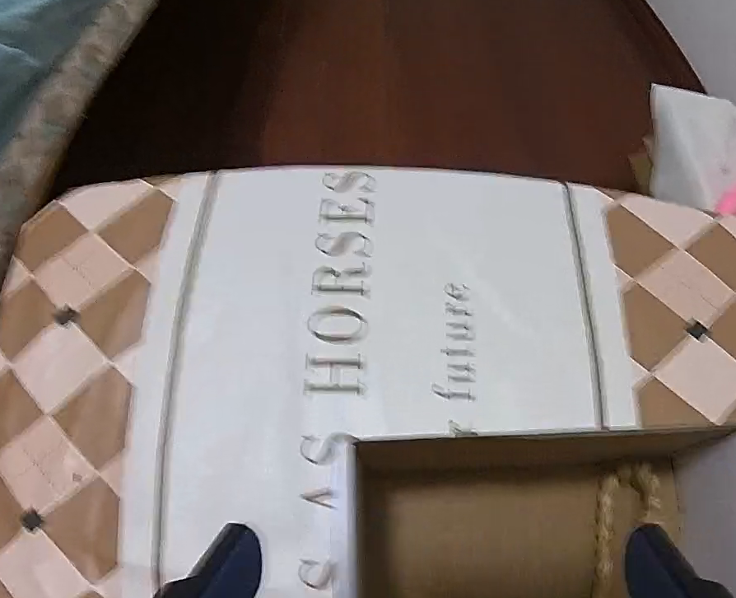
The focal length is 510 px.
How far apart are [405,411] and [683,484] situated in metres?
0.15

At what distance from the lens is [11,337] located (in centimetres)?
26.8

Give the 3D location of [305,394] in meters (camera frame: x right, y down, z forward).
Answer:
(-0.031, 0.047, 0.248)

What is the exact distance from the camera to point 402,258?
0.929 ft

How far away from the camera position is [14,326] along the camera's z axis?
0.27 metres

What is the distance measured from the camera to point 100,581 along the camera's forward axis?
0.20m

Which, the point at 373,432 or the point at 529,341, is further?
the point at 529,341

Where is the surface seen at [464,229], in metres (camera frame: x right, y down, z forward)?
(0.056, -0.042, 0.292)

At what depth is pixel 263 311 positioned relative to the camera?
26.9 centimetres

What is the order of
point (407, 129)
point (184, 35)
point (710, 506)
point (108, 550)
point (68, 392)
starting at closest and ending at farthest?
point (710, 506) → point (108, 550) → point (68, 392) → point (407, 129) → point (184, 35)

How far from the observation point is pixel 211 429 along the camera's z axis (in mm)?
240

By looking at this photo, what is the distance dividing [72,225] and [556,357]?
1.049 feet

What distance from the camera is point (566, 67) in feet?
3.53

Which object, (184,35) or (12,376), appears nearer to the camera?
(12,376)

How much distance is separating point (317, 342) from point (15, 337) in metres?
0.20

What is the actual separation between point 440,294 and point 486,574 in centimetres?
14.7

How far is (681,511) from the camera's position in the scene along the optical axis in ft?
0.69

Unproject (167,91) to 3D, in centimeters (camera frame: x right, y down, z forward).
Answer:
(-46.8, -49.0, 103.6)

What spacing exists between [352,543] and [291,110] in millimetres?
967

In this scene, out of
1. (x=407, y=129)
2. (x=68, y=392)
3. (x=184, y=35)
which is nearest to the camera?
(x=68, y=392)

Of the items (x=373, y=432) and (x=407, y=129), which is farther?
(x=407, y=129)

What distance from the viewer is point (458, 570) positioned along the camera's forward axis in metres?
0.20

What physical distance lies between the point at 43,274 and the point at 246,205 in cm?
14.6
